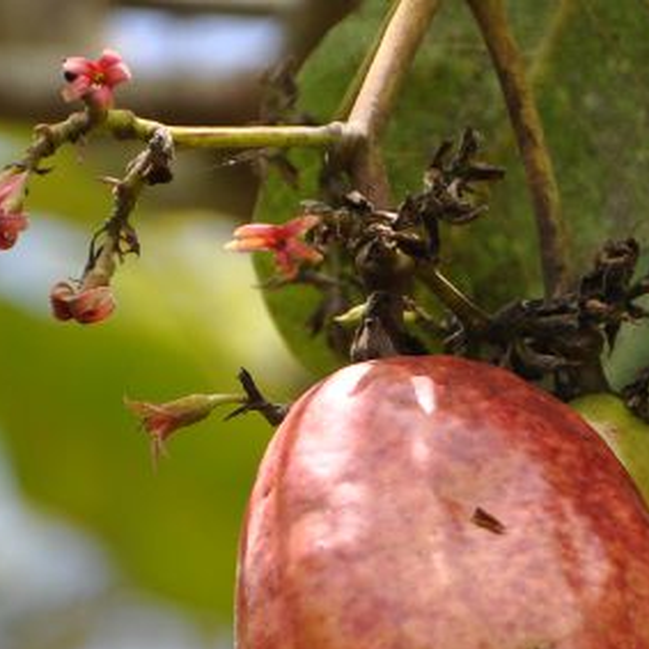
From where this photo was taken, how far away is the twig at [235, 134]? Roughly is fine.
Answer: about 610 millimetres
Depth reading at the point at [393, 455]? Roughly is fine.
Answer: about 580 millimetres
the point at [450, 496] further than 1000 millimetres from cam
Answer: no
